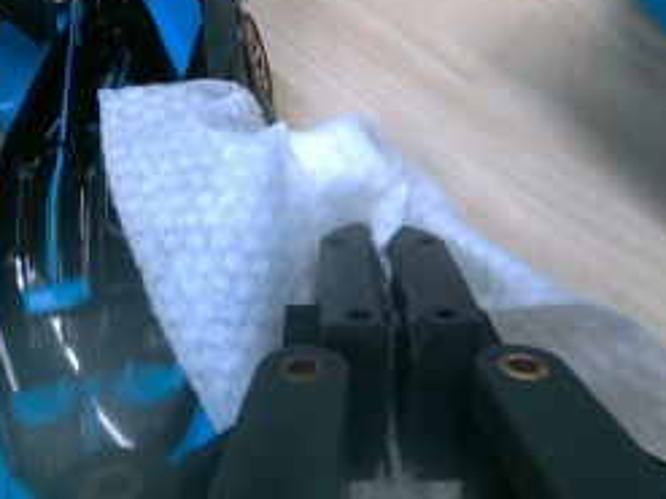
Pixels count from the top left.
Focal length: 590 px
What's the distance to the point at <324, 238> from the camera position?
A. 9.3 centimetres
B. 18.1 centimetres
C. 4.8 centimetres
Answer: A.
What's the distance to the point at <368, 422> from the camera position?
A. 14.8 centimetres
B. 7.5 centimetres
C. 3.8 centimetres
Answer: B.
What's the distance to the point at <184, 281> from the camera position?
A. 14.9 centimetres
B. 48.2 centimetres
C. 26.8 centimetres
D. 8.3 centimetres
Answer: D.
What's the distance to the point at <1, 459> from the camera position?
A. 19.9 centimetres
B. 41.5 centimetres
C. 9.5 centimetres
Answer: C.
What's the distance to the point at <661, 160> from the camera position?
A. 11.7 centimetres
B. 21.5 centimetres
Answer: A.
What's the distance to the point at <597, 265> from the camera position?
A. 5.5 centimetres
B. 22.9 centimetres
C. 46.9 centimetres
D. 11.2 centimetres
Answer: D.
